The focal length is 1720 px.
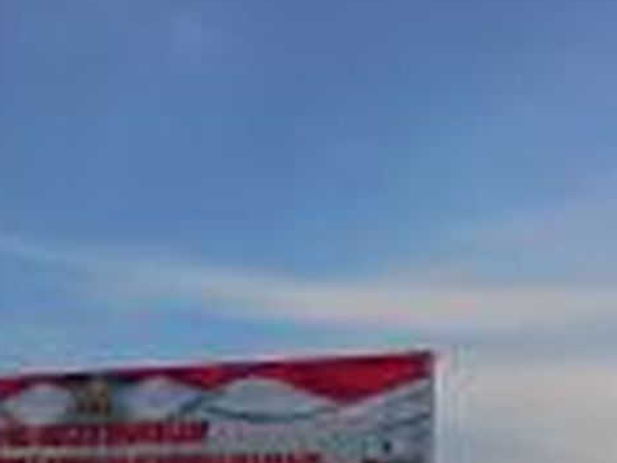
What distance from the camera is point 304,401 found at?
34291 mm

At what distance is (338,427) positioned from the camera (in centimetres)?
3356

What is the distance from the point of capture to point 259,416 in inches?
1377

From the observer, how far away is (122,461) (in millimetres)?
36837

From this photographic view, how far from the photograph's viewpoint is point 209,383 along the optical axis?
36043mm

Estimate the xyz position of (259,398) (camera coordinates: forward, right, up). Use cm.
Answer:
(3514, -101, -342)

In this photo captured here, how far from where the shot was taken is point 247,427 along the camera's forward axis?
35122 mm

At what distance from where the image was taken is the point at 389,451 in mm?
32802

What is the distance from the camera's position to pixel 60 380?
126ft

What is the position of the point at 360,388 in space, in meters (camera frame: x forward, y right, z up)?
(33.49, 1.01, -3.05)

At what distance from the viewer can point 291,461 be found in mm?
34113
